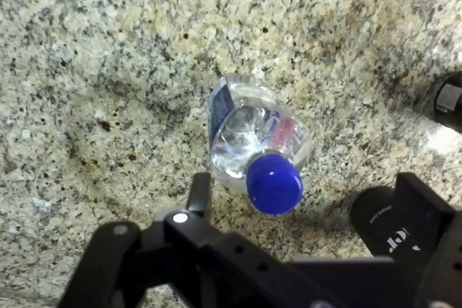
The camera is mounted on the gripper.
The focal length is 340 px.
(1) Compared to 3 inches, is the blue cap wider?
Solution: No
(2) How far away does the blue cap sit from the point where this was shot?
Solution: It's 7.1 inches away.
